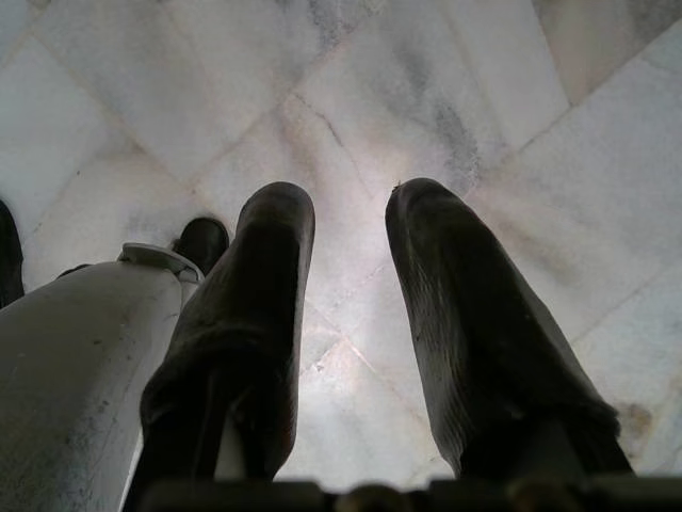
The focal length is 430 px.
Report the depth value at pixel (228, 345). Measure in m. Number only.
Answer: 0.084
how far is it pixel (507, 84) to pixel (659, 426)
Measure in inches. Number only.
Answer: 26.3
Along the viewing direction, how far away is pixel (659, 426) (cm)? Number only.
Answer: 77.7
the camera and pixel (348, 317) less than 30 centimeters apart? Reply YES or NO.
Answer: NO
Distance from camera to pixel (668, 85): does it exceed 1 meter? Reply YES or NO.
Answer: NO
